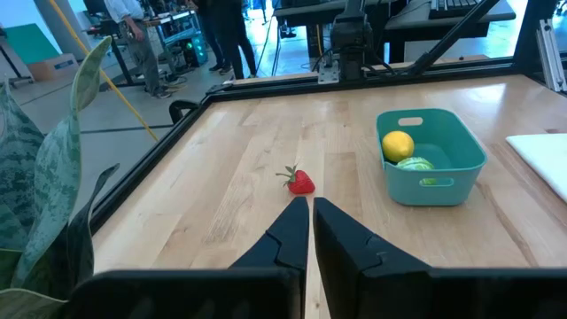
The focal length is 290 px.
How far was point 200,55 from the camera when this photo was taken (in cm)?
427.5

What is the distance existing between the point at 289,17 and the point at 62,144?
43.19 inches

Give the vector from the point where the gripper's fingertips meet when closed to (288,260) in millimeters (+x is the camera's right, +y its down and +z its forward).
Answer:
(-10, 2, -48)

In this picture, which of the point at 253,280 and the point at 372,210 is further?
the point at 372,210

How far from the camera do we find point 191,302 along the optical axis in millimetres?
36

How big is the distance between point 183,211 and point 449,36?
0.624 meters

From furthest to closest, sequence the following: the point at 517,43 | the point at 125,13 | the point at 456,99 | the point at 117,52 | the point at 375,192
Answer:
the point at 117,52 → the point at 125,13 → the point at 517,43 → the point at 456,99 → the point at 375,192

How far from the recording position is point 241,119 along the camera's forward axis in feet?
2.052

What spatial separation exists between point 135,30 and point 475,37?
3577mm

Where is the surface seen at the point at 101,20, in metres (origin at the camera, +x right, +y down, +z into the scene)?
(-2.222, -1.705, 3.420)

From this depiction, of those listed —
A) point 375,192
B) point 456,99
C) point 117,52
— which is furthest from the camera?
point 117,52

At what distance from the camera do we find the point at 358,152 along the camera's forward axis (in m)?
0.448

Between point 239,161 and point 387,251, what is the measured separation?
425mm

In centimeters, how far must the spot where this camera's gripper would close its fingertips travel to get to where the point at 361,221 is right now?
23.6

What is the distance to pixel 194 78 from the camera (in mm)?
3873

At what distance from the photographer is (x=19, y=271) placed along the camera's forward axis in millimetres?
128

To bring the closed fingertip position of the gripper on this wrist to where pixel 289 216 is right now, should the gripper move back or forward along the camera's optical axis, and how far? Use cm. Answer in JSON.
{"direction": "back", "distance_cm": 2.3}

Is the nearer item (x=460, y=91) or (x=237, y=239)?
(x=237, y=239)

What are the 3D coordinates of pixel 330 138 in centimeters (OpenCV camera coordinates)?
(7.6, -4.1, 49.7)

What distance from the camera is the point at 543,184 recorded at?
1.086 ft

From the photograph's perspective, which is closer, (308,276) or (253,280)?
(253,280)

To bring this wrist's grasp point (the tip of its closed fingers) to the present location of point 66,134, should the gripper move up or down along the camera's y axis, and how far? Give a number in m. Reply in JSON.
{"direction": "up", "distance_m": 0.032}

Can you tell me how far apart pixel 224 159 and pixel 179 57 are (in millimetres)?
4218

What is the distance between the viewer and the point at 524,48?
589 mm

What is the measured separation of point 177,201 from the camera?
1.346 ft

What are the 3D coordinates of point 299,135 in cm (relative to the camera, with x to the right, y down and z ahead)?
(2.4, -5.0, 52.7)

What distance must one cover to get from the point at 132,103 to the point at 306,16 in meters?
3.201
